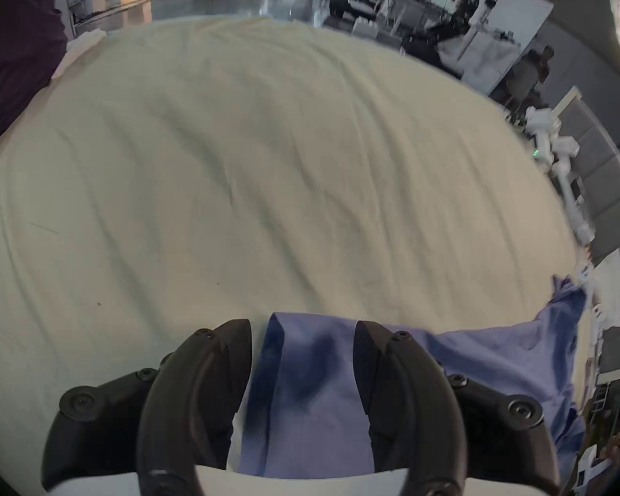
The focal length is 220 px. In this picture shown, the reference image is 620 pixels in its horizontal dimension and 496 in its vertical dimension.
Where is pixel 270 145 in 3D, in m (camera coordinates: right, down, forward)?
(-0.034, -0.088, 0.177)

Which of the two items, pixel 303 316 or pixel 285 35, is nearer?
pixel 303 316

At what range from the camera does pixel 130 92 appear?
0.552 feet

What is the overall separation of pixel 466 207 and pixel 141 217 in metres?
0.313

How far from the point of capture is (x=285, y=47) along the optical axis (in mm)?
276

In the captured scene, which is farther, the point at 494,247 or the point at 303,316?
the point at 494,247

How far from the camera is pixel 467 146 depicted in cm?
28.1

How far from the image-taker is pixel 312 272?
0.476ft

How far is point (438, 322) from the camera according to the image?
0.153 m

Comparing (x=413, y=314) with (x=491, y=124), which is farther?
(x=491, y=124)

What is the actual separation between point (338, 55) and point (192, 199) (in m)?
0.378

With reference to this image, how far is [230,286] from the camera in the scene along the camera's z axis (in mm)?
129

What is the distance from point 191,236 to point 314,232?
0.276 feet

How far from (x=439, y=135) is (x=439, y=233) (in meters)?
0.180

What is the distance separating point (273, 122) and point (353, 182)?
0.098 meters

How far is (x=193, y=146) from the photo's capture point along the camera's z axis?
159 millimetres

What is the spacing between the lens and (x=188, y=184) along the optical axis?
146 millimetres

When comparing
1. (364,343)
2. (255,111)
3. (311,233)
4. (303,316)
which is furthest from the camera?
(255,111)

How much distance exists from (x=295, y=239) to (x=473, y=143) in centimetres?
37.7

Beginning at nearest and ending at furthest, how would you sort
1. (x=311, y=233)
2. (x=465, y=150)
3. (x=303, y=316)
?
(x=303, y=316), (x=311, y=233), (x=465, y=150)

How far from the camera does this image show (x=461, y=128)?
12.04 inches

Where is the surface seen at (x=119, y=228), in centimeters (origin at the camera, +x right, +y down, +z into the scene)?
(-13.5, -1.1, 12.1)

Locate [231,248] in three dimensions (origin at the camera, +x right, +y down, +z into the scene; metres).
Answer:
(-0.050, 0.001, 0.138)
